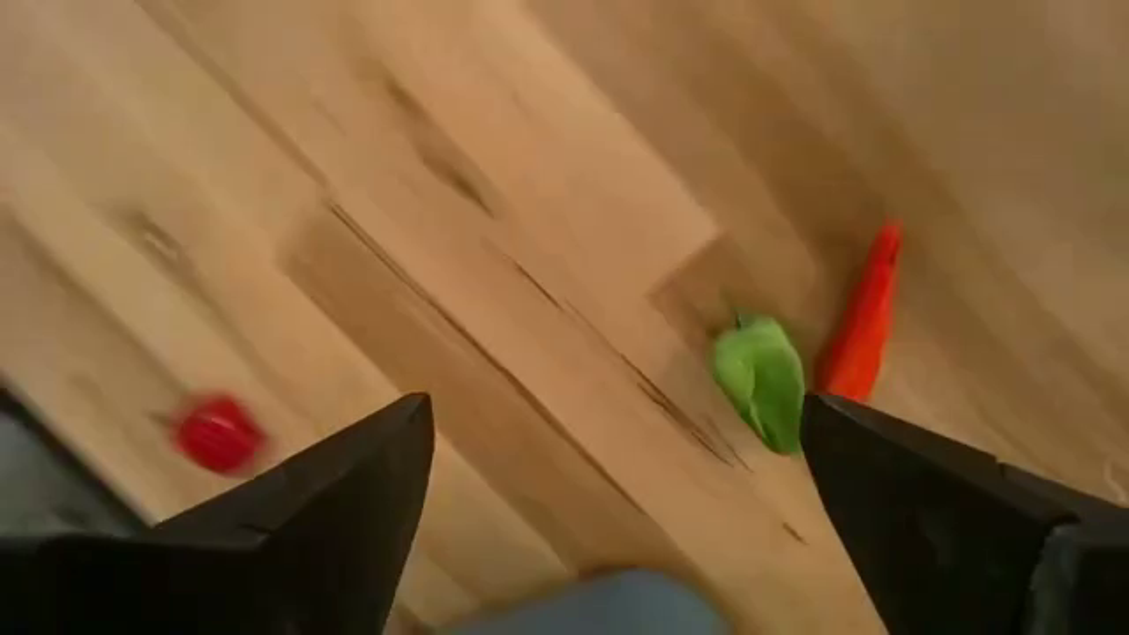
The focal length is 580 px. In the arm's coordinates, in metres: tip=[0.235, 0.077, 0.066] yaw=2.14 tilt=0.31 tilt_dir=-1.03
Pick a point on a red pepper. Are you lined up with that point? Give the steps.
Red pepper: at (863, 330)
Going straight down, the gripper lands at: (686, 297)
Error right in the picture ~ 0.051 m
Error up in the picture ~ -0.003 m
Picture right, in the arm's axes = (cos(yaw), sin(yaw)) = (cos(2.14), sin(2.14)) = (-0.539, 0.842)
Picture up, in the arm's axes = (-sin(yaw), cos(yaw)) = (-0.842, -0.539)
Move = error right * picture right + error up * picture up = 0.051 * (-0.539, 0.842) + (-0.003) * (-0.842, -0.539) = (-0.025, 0.045) m
Target = tip + move = (0.235, 0.077) + (-0.025, 0.045) = (0.210, 0.122) m
Length of the move = sqrt((-0.025)**2 + 0.045**2) = 0.051 m
Lined up (within 0.02 m)? 0.051 >= 0.02, so no
